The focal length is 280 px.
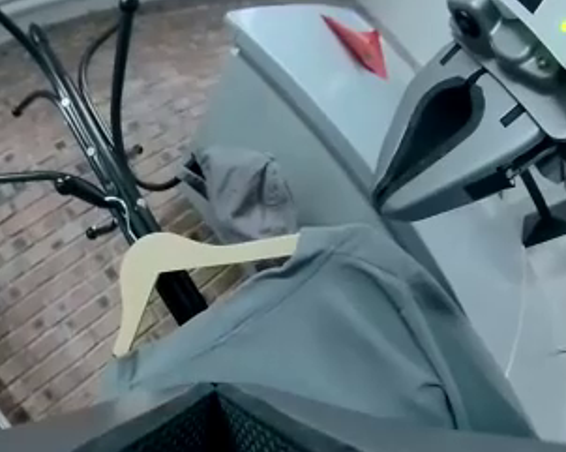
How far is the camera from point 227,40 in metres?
1.367

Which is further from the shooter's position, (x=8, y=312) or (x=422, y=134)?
(x=8, y=312)

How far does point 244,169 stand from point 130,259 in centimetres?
18.8

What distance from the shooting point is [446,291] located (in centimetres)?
43.7

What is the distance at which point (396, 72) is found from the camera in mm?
629

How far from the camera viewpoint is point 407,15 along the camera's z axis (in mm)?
2628

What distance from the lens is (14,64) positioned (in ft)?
2.366

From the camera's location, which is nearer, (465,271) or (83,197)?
(83,197)

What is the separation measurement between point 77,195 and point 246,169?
21.3 cm

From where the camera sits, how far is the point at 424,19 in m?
2.559

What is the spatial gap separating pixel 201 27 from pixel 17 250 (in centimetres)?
140.3

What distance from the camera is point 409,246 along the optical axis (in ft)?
1.479

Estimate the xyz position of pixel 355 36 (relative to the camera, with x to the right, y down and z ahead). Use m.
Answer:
(0.161, -0.380, 0.535)

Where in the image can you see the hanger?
(184, 261)

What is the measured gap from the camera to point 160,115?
990 mm

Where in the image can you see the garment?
[357,332]

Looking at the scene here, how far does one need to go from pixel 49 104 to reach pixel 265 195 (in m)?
0.973

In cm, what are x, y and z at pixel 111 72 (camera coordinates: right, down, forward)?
(-66.3, -65.4, 94.5)

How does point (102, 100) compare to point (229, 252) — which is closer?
point (229, 252)
